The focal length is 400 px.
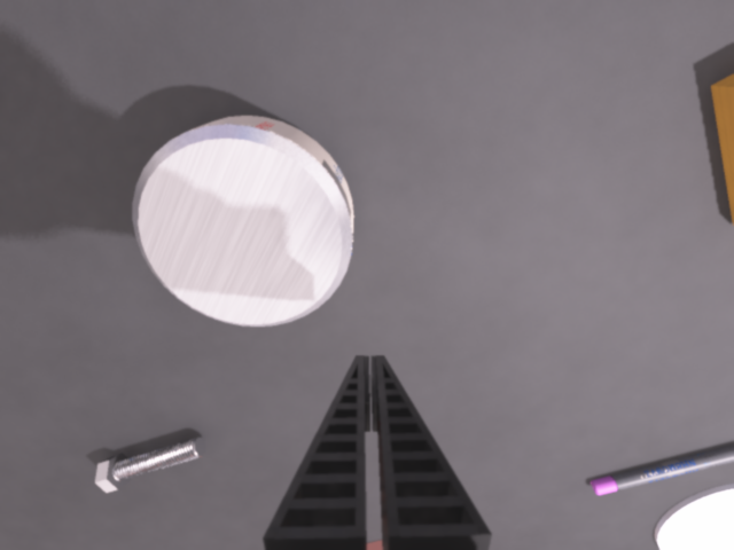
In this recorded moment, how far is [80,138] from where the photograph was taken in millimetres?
167

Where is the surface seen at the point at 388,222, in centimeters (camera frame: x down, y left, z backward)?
(-2.5, -1.0, -18.7)

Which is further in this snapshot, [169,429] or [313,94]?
[169,429]

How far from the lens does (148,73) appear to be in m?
0.156

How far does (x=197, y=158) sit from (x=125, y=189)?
2.50 inches

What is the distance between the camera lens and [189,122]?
165mm

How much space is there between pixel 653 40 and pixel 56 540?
1.579ft

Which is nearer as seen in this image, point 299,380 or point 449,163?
point 449,163

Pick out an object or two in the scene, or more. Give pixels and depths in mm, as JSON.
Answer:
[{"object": "can", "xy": [246, 220], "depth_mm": 149}, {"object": "coaster", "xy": [700, 521], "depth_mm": 300}, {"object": "pen", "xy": [664, 470], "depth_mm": 266}, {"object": "bolt", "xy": [145, 463], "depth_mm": 245}]

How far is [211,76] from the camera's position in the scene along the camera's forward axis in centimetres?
15.7

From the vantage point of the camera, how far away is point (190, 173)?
0.140 m

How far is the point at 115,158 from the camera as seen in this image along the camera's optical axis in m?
0.171

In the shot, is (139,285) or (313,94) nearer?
(313,94)

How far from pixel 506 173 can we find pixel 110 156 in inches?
6.82

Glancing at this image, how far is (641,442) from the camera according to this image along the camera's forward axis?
263mm

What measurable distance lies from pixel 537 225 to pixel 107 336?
9.10 inches

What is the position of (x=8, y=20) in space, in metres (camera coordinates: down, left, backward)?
(-0.095, 0.133, -0.147)

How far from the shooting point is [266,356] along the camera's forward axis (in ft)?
0.734
